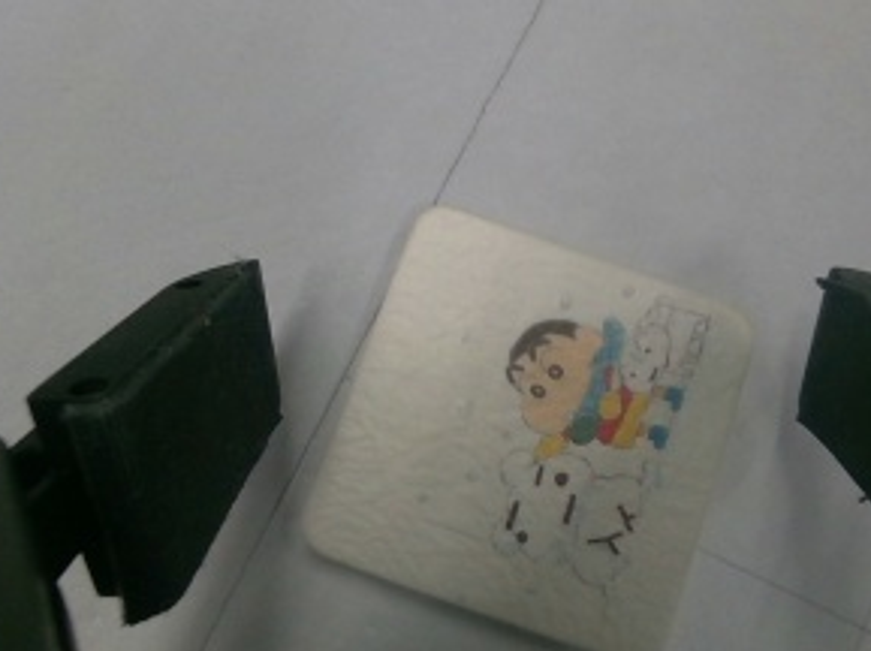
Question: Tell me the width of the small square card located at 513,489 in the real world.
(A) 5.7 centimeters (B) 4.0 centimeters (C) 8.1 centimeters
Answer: (A) 5.7 centimeters

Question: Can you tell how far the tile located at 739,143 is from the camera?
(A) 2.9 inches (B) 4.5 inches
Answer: (B) 4.5 inches

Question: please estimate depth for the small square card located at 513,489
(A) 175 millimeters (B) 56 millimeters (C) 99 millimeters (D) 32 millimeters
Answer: (C) 99 millimeters

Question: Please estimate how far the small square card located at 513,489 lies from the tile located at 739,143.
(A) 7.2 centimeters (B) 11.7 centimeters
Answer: (A) 7.2 centimeters

